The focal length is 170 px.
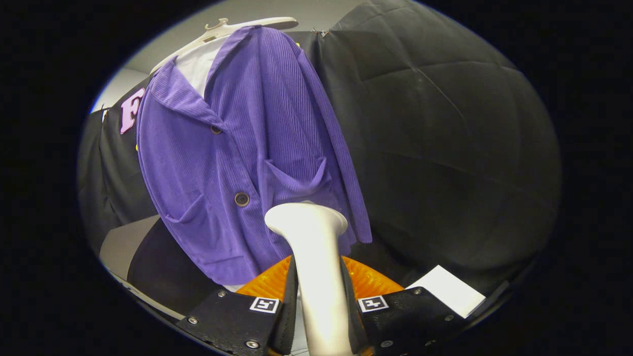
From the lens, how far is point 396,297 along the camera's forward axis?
0.06m

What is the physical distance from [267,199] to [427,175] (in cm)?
47.5

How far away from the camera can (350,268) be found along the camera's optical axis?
4.19 inches

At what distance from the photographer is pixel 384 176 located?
0.61 m

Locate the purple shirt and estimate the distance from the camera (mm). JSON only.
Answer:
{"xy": [241, 164], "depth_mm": 182}

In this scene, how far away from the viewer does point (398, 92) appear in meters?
0.42

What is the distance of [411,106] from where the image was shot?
40.4 cm

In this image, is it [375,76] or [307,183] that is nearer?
[307,183]

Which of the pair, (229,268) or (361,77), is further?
(361,77)

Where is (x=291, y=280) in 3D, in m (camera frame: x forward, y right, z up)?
(0.090, -0.017, -0.078)

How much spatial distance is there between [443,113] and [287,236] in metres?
0.48

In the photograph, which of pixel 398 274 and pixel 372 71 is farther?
pixel 398 274

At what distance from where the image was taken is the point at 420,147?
43.2cm

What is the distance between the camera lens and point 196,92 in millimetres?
154

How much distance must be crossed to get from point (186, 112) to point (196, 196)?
12.8 centimetres

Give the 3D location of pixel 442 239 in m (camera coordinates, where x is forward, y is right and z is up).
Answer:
(0.413, 0.432, -0.233)

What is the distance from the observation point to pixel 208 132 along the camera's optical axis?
170mm

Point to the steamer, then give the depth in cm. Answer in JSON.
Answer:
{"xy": [315, 250], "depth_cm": 11.7}

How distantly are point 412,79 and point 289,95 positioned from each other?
1.418 feet
